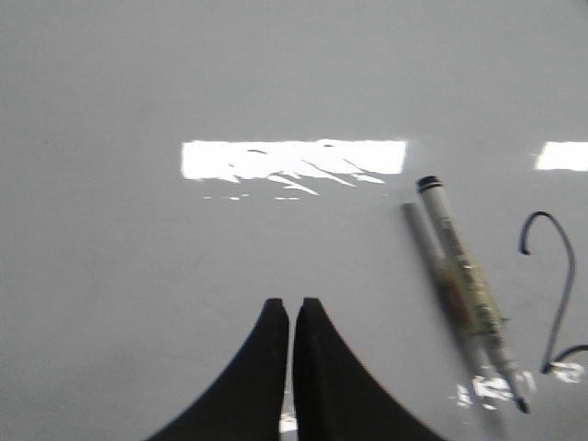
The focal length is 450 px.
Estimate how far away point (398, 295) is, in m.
0.270
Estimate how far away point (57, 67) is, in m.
0.267
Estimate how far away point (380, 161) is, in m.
0.305
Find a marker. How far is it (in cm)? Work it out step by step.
Pixel: (482, 321)
Endpoints: (460, 301), (489, 289)
Span in pixels = √((489 - 460)² + (301 - 289)²) = 31 px
True span ≈ 1.8 cm
Distance from the camera = focal length · true span / span in pixels = 450 · 1.8 / 31 = 26.1 cm
